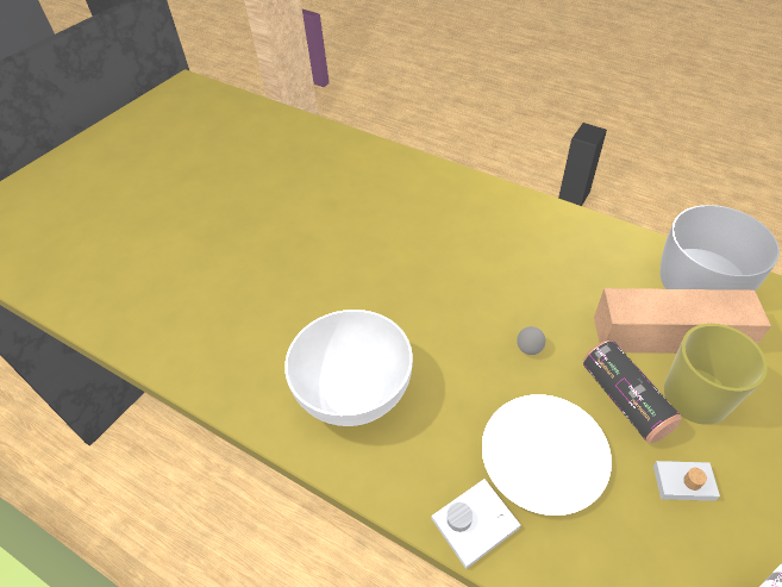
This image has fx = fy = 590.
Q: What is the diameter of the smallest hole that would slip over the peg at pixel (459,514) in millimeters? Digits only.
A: 29
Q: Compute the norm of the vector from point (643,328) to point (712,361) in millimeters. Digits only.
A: 103
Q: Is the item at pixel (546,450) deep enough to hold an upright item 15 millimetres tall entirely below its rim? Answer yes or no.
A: no
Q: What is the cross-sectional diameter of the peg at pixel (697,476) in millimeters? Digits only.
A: 21
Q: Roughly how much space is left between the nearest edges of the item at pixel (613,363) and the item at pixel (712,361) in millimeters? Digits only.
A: 19
